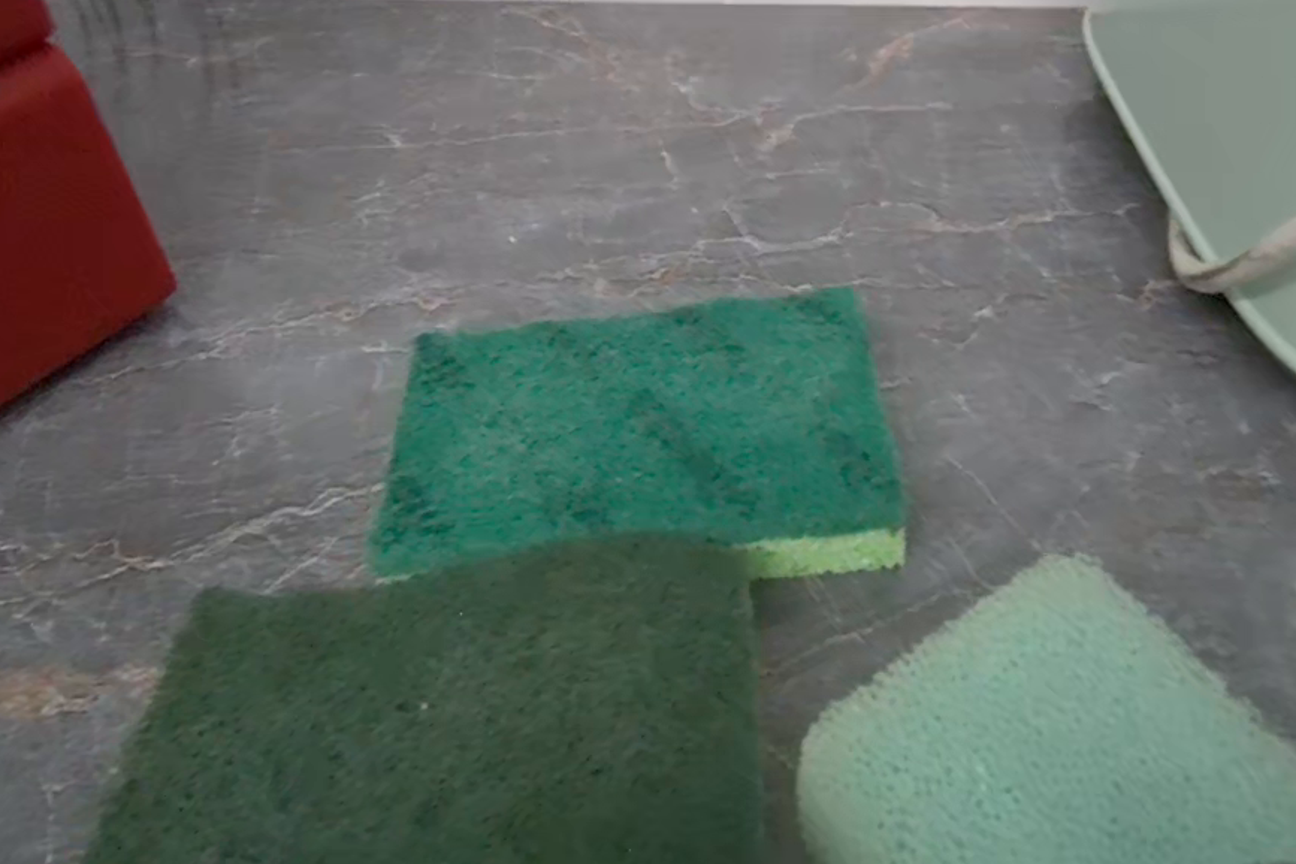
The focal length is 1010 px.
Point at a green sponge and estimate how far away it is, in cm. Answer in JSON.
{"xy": [697, 422], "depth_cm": 23.6}
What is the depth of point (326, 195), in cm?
34.4
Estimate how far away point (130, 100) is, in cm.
39.1
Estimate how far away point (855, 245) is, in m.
0.316
